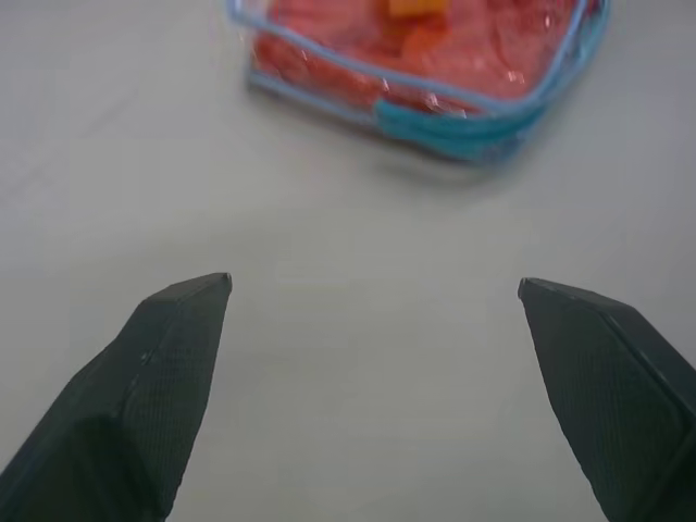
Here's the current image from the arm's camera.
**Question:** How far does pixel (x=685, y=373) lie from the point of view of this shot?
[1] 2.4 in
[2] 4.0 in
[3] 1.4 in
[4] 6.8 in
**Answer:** 1

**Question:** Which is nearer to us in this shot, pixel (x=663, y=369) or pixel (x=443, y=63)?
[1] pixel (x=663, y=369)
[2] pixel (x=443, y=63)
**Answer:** 1

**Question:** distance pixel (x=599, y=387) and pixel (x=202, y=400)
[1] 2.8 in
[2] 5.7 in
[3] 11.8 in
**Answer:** 1

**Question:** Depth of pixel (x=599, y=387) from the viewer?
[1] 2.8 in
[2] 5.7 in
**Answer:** 1

